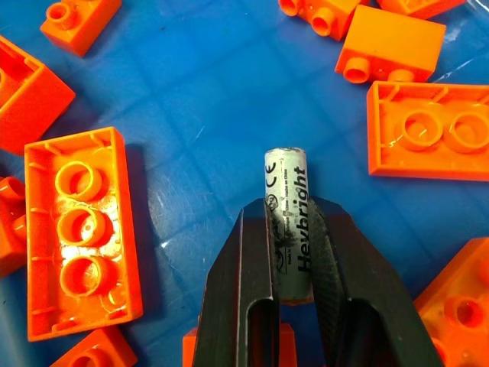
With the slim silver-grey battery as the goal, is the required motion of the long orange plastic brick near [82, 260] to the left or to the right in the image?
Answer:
right
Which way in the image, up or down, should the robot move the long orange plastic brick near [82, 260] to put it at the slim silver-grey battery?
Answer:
up
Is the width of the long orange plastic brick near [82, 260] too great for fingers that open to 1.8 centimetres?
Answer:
yep
